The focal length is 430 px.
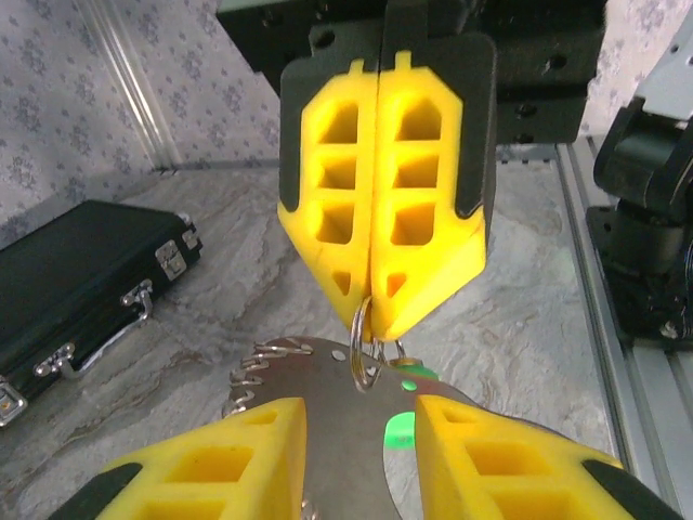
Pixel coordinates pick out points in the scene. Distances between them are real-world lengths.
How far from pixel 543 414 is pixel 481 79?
28.2cm

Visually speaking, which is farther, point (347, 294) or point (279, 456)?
point (347, 294)

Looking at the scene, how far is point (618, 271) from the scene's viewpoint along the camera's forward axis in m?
0.389

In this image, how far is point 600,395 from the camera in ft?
1.011

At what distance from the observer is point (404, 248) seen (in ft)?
0.322

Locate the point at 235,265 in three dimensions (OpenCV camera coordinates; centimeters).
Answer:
(-14.0, 0.6, 51.2)

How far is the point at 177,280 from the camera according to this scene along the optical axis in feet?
1.659

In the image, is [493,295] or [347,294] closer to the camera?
[347,294]

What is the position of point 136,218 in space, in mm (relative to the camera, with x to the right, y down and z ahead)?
(-256, -51, 504)

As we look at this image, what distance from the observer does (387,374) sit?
115 mm

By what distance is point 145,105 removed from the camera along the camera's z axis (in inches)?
31.46

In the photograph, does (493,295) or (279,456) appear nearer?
(279,456)

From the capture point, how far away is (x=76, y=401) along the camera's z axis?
1.254ft

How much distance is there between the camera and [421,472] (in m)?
0.086

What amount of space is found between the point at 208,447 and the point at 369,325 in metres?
0.046

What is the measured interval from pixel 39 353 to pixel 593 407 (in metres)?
0.455

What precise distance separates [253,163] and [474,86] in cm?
78.3
